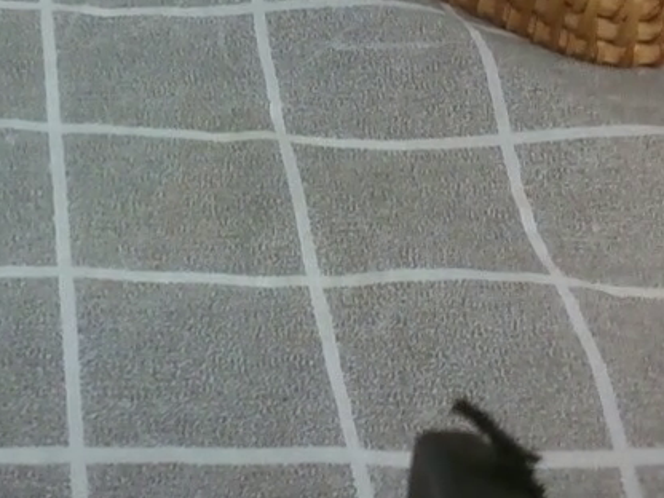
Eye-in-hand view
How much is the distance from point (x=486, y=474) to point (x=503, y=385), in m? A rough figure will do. roughly 0.16m
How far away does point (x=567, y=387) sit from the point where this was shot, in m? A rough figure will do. 0.27m or so.
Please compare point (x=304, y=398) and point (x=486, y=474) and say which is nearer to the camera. Point (x=486, y=474) is nearer.
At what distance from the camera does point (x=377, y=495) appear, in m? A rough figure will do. 0.24m.
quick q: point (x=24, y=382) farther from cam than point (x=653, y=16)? No
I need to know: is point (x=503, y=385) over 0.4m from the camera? No
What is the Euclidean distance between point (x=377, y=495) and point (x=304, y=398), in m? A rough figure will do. Around 0.02m, point to point.
